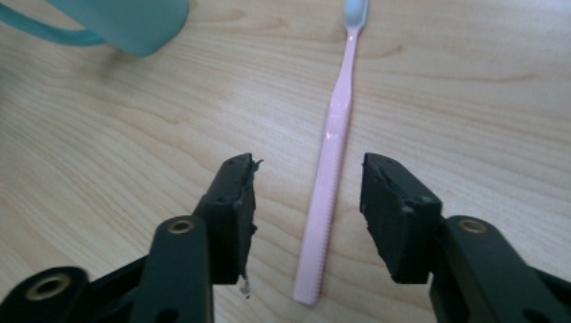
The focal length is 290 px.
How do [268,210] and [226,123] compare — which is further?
[226,123]

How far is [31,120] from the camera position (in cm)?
26.1

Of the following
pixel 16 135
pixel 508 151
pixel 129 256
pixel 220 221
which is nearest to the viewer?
pixel 220 221

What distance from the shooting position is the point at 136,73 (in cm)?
23.5

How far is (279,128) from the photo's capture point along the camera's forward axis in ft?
0.585

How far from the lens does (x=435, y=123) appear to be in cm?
15.1

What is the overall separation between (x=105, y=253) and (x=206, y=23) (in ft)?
0.595

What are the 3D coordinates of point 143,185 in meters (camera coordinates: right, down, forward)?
(-0.096, 0.016, 0.198)

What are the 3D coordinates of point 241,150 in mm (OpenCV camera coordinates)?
(-27, -7, 182)

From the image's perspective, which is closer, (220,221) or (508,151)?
(220,221)

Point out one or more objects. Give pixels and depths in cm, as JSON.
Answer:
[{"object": "pink toothbrush", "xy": [330, 175], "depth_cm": 15.6}]

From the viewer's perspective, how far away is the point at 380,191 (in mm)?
85

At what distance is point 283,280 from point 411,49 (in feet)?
0.482

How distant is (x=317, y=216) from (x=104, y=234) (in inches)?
5.76

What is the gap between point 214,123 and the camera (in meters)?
0.195

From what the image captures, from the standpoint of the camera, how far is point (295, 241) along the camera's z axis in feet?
0.506

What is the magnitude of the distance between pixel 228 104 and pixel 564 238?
0.607ft

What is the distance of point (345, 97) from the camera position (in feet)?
0.549
